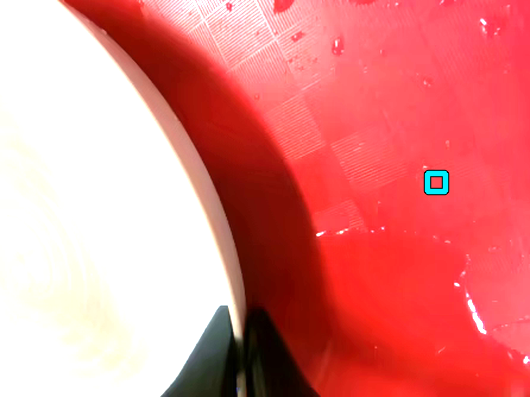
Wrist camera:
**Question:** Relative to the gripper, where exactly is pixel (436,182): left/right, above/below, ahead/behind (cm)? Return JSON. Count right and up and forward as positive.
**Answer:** {"right_cm": 3.8, "up_cm": 4.0, "forward_cm": -0.3}

